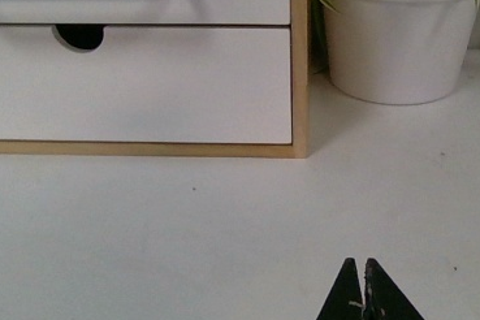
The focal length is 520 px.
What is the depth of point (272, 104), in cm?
41.8
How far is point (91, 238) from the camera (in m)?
0.362
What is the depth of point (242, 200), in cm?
39.7
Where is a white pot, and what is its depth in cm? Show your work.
Position in the image: (398, 31)
Endpoints: (327, 33), (467, 44)
Apparent span = √((467 − 327)² + (44 − 33)²) = 140 px
True span ≈ 14.0 cm
Distance = focal length × true span ÷ apparent span = 520 × 14.0 ÷ 140 = 52.0 cm
